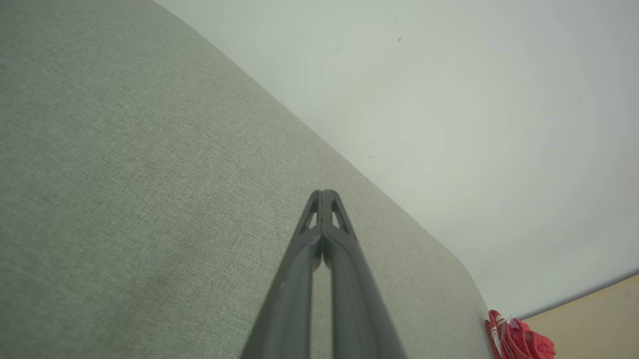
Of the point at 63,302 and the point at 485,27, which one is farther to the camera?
the point at 485,27

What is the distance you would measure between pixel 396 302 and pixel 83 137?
0.37 m

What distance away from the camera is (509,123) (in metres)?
0.61

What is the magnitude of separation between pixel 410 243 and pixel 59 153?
0.54 m

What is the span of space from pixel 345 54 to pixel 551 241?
946mm

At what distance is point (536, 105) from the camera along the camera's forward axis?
1.884 ft

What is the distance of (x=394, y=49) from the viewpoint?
535mm

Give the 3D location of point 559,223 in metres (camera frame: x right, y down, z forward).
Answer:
(0.802, 0.114, 0.774)

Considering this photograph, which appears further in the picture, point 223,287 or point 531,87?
point 531,87

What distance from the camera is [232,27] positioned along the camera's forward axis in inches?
20.43

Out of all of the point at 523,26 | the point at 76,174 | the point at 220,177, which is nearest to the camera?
the point at 76,174

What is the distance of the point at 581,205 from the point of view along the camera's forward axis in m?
0.72

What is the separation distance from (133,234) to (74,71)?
6.25 inches

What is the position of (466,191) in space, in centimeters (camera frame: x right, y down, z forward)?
(44.5, 0.6, 72.6)

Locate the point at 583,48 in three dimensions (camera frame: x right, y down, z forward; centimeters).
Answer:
(58.3, -31.5, 49.2)

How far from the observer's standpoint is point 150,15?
0.34 metres

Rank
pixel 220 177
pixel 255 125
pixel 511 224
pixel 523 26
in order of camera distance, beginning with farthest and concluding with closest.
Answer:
pixel 511 224 → pixel 523 26 → pixel 255 125 → pixel 220 177

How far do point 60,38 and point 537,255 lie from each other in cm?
129.4

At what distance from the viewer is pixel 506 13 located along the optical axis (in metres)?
0.48

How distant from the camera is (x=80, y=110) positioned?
0.578ft

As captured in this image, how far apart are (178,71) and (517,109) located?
2.405 feet

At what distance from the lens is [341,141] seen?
0.66m
